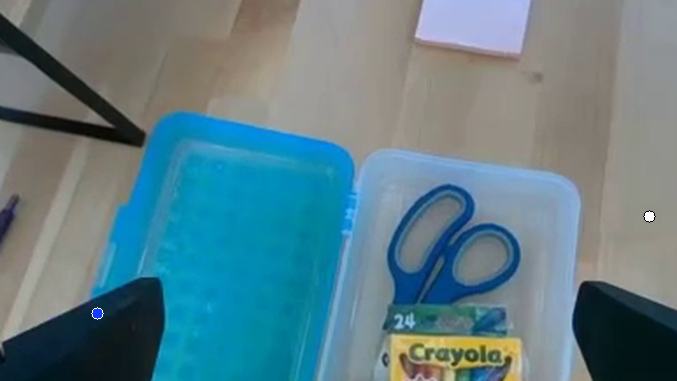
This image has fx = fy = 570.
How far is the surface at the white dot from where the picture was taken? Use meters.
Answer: 0.366
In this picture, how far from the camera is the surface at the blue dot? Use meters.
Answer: 0.089
